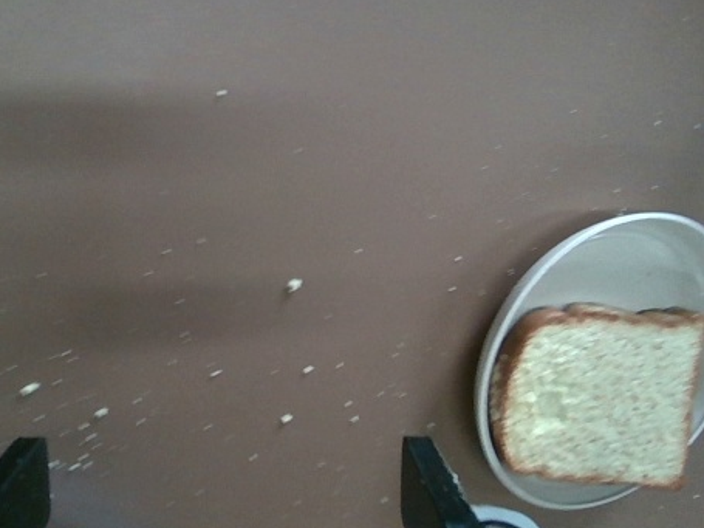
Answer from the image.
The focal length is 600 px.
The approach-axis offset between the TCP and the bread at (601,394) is 20.2 centimeters.
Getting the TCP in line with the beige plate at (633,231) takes 23.5 centimeters to the right and 4.0 centimeters up.
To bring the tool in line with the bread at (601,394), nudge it right.
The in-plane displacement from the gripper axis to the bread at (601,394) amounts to 22.0 centimeters to the right and 6.2 centimeters down.
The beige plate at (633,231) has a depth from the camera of 36.3 centimeters.
